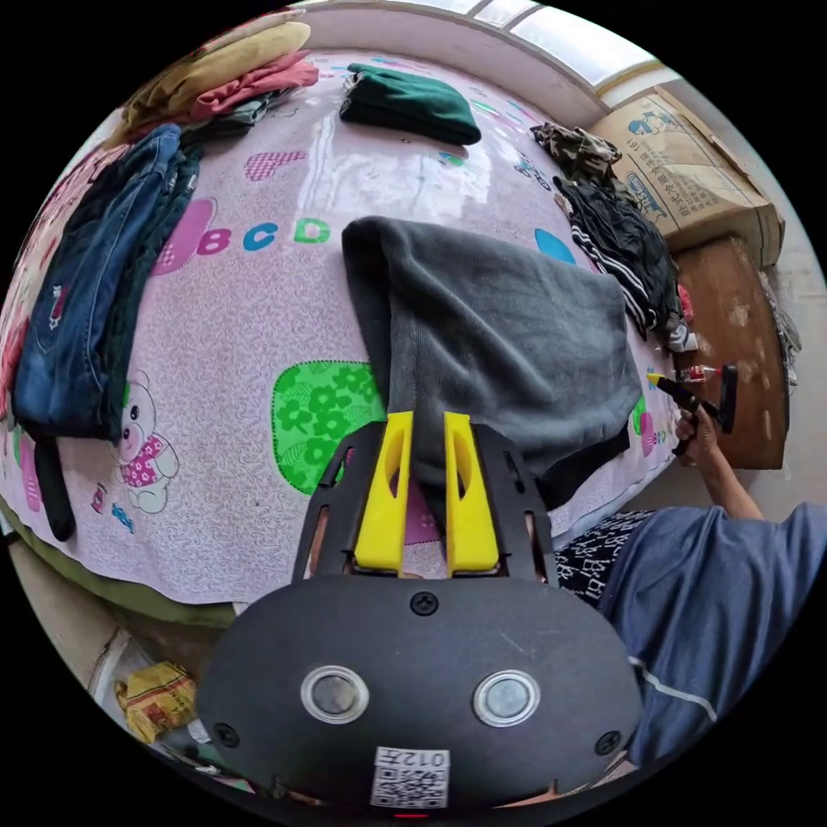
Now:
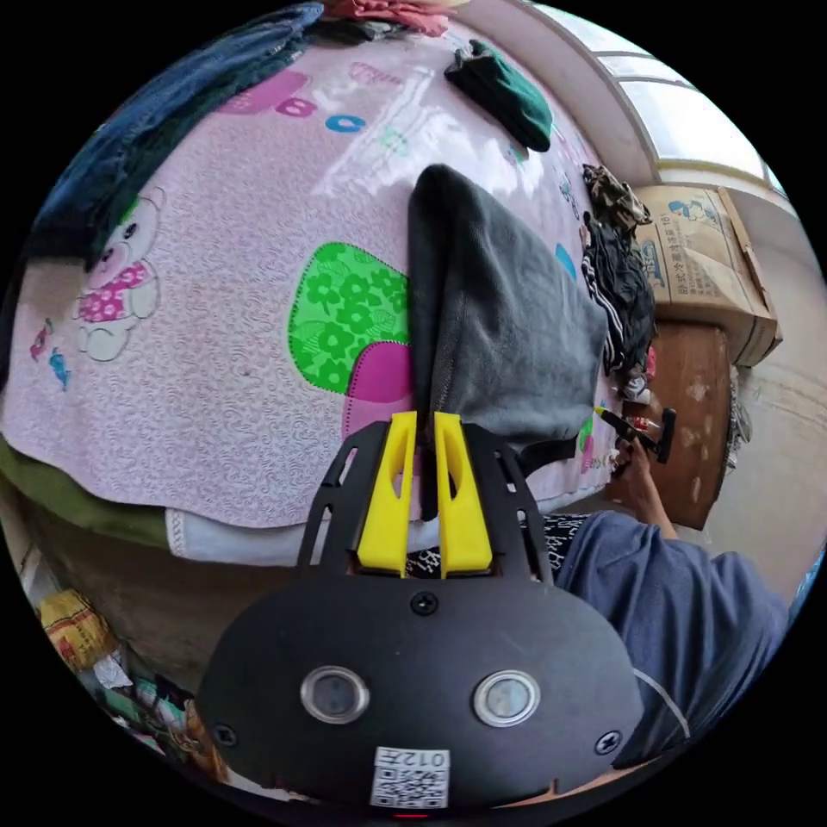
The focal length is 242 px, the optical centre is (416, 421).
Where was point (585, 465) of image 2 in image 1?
[647, 446]
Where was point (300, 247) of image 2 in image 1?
[260, 388]
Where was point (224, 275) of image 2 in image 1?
[216, 430]
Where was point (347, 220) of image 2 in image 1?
[292, 342]
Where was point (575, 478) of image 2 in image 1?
[639, 465]
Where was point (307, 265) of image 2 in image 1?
[272, 401]
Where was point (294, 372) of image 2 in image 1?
[292, 492]
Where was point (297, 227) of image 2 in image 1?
[252, 371]
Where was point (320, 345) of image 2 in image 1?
[308, 462]
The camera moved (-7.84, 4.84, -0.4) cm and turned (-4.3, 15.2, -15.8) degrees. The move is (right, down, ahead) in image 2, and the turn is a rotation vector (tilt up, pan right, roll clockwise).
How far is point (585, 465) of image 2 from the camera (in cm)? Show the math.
Match in image 1: (647, 446)
Lens distortion: too large to triangulate
Estimated depth ≈ 68.4 cm
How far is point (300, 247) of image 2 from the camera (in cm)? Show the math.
Match in image 1: (260, 388)
Lens distortion: too large to triangulate
Estimated depth ≈ 14.7 cm
